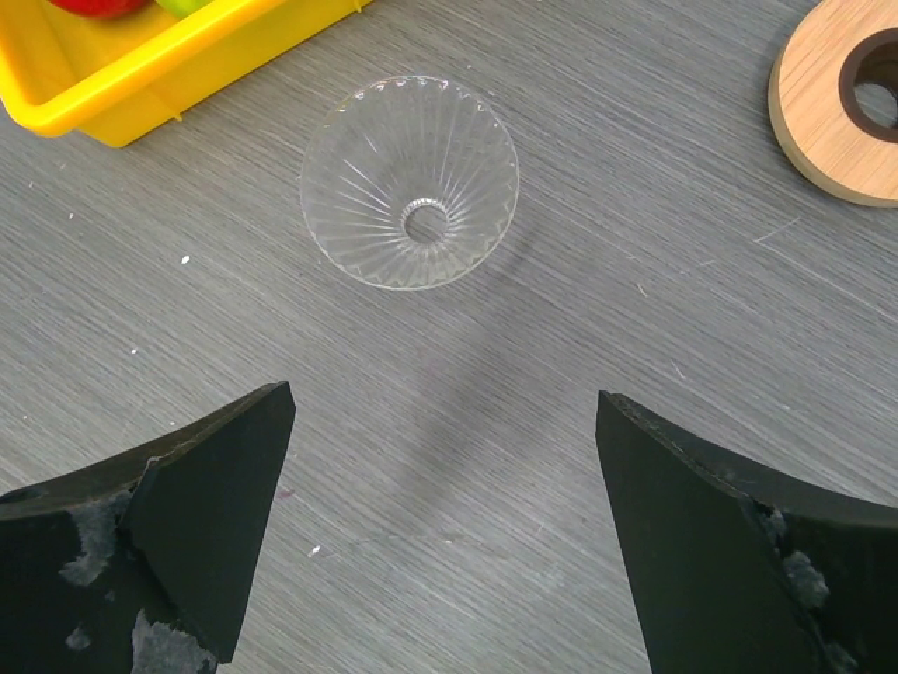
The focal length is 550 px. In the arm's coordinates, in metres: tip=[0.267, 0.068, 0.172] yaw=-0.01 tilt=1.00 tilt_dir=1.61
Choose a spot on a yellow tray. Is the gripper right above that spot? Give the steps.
Yellow tray: at (114, 77)
Where the gripper would land: (467, 405)
Offset right in the picture ≈ -0.175 m
Offset up in the picture ≈ 0.159 m
Picture right, in the arm's axes = (cos(yaw), sin(yaw)) = (cos(-0.01), sin(-0.01)) = (1.000, -0.010)
Picture up, in the arm's axes = (-sin(yaw), cos(yaw)) = (0.010, 1.000)
Move = offset right × picture right + offset up × picture up = -0.175 × (1.000, -0.010) + 0.159 × (0.010, 1.000) = (-0.173, 0.161) m
New position = tip + move = (0.267, 0.068) + (-0.173, 0.161) = (0.094, 0.229) m
Length of the move = √((-0.173)² + 0.161²) = 0.236 m
Lined up (within 0.02 m)? 0.236 ≥ 0.02, so no
